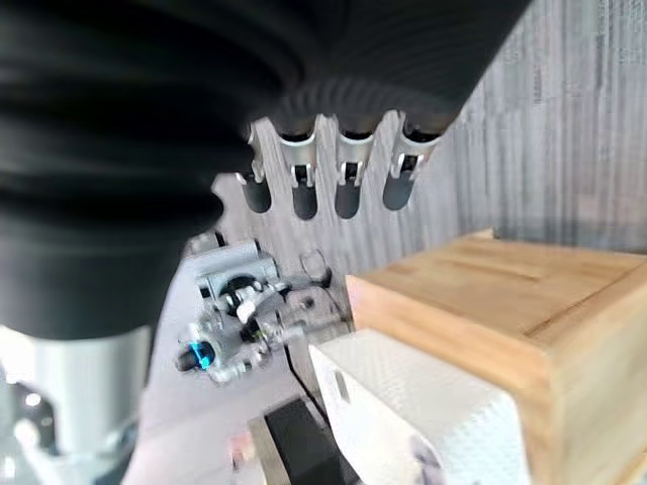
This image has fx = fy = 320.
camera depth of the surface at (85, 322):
0.065 m
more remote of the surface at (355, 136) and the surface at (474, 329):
the surface at (474, 329)
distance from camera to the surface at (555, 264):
0.498 m
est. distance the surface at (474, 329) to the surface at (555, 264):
0.237 m
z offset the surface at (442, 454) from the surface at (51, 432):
0.229 m
